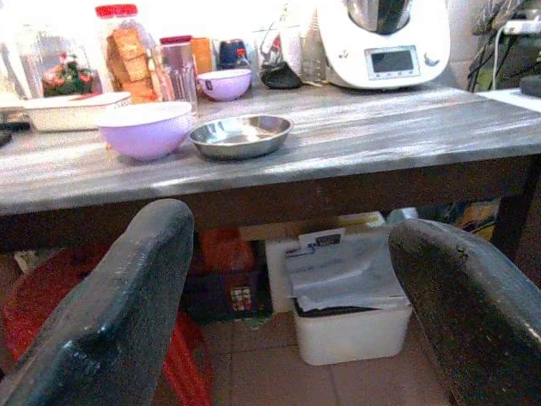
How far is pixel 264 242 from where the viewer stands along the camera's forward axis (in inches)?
44.41

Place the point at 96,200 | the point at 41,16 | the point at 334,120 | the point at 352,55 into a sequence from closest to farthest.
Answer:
the point at 96,200, the point at 334,120, the point at 352,55, the point at 41,16

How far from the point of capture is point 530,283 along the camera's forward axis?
65 mm

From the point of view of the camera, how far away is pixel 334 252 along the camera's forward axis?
3.294 feet

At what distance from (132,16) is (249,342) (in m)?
0.992

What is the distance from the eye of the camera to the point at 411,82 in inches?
30.55

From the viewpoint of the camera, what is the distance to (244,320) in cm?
117.9

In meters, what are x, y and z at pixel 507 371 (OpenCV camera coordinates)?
(0.042, 0.030, 0.060)

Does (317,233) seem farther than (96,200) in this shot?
Yes

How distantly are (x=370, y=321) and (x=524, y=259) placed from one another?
16.84 inches

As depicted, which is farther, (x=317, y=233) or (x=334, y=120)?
(x=317, y=233)

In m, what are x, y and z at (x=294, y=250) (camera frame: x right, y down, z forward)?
(0.073, 0.140, 1.039)

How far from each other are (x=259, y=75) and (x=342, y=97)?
31.2 centimetres

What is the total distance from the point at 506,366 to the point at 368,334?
95.8 centimetres

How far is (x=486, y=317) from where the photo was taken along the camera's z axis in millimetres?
65

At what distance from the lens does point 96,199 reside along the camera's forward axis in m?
0.444

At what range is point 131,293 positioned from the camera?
2.47 inches

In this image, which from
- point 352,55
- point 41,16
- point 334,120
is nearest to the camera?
point 334,120

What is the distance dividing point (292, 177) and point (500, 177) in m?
0.302

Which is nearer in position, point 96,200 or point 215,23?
point 96,200

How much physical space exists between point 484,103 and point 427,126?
0.199 meters

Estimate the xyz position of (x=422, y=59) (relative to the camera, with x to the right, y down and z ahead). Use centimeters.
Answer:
(34.7, -32.7, 78.4)

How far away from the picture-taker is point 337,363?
0.998 meters
